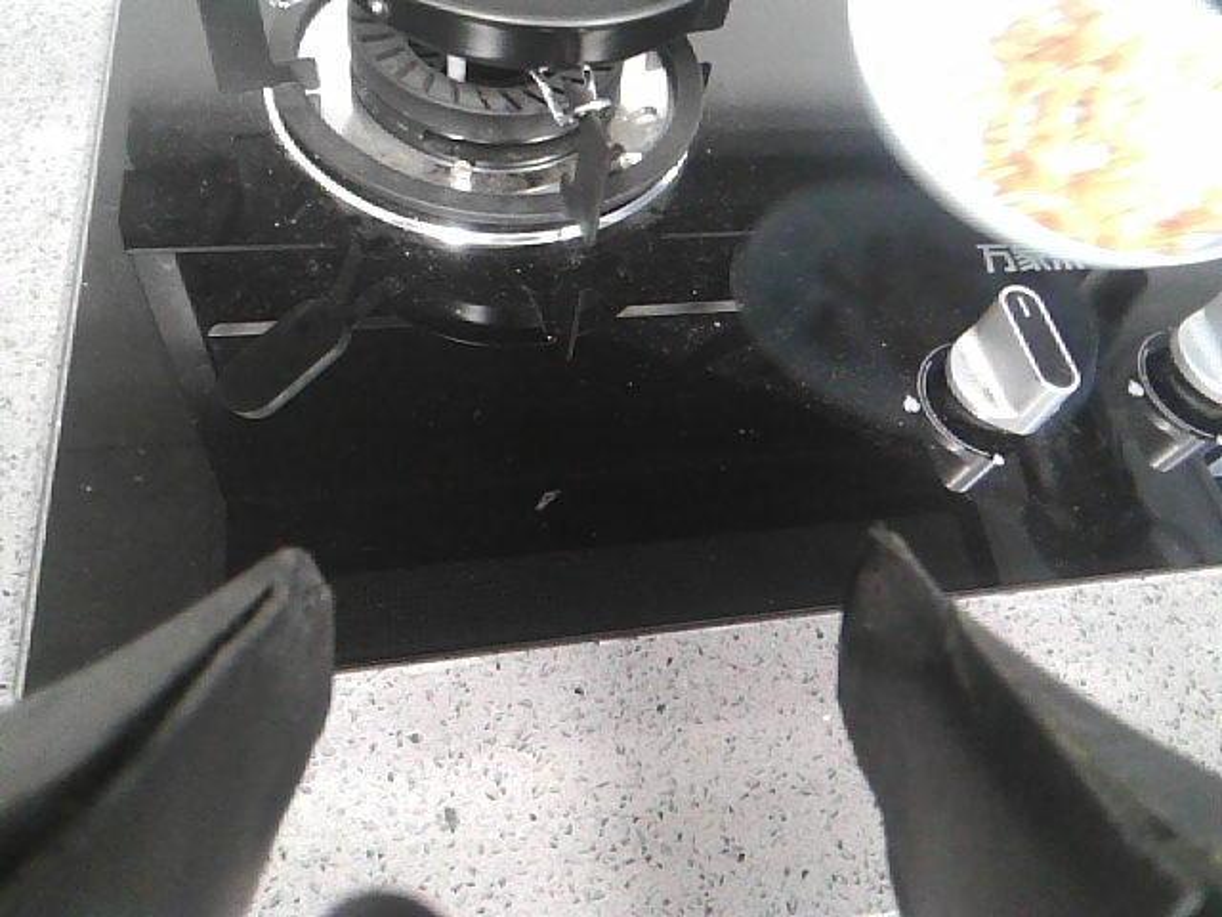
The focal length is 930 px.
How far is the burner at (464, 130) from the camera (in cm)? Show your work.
Physical size: about 16.4 cm
Endpoints: (267, 107), (687, 156)
Apparent size = sqrt((687 - 267)^2 + (156 - 107)^2) = 423 px
Depth = focal length * physical size / apparent size = 930 * 16.4 / 423 = 36.1 cm
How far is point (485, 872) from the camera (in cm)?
24.2
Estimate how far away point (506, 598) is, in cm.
28.0
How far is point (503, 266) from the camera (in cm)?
34.9
